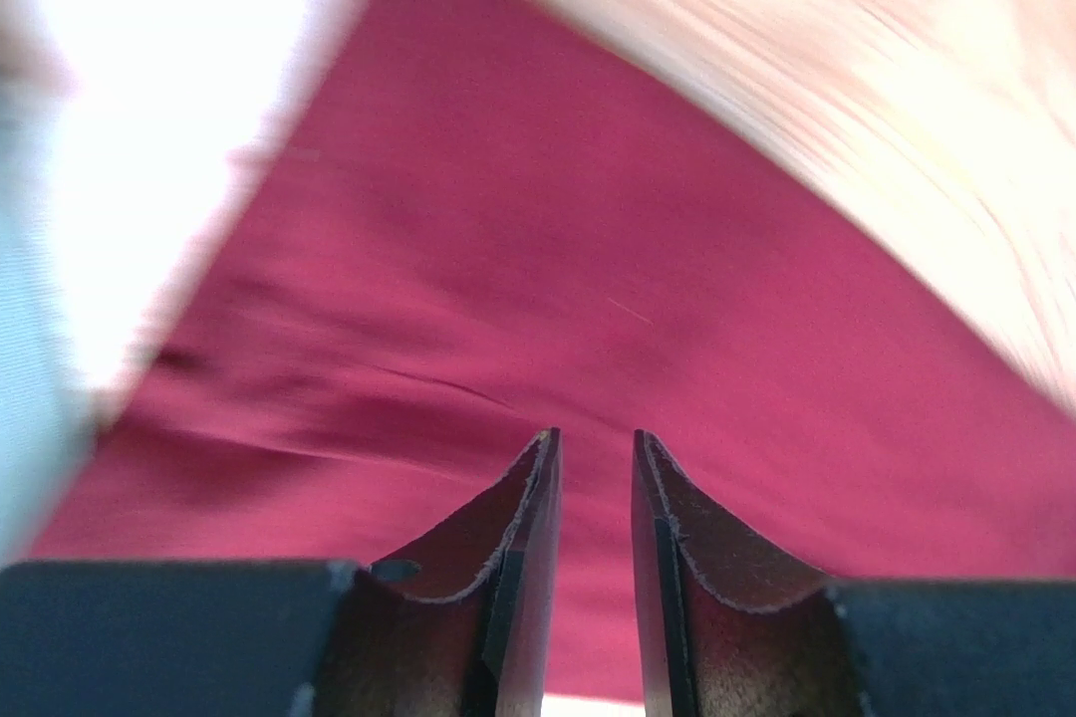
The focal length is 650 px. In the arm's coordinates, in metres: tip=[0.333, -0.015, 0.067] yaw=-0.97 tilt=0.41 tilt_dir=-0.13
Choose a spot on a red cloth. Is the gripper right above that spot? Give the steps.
Red cloth: at (522, 260)
Where the gripper would land: (543, 322)
Error right in the image ≈ -0.005 m
Error up in the image ≈ 0.021 m
Image right, in the arm's axes = (cos(yaw), sin(yaw)) = (cos(-0.97), sin(-0.97)) = (0.565, -0.825)
Image up, in the arm's axes = (-sin(yaw), cos(yaw)) = (0.825, 0.565)
Move = error right × image right + error up × image up = -0.005 × (0.565, -0.825) + 0.021 × (0.825, 0.565) = (0.015, 0.016) m
Goal = tip + move = (0.333, -0.015) + (0.015, 0.016) = (0.348, 0.001) m
Distance to move = √(0.015² + 0.016²) = 0.022 m
Lined up (within 0.02 m)? 0.022 ≥ 0.02, so no
